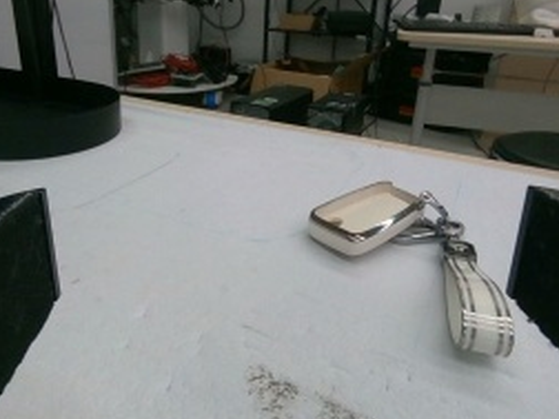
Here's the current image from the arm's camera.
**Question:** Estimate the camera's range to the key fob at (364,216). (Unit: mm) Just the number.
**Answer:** 271

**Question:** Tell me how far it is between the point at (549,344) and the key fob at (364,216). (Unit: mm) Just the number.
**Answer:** 103

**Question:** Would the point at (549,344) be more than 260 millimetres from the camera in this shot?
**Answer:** No.

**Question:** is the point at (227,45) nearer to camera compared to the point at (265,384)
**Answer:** No.

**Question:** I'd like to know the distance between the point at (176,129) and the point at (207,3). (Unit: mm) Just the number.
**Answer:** 2852

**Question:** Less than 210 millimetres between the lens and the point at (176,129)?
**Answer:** No.

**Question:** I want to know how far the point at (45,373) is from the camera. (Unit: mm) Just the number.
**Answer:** 168

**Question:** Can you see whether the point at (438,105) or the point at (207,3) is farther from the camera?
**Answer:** point at (207,3)

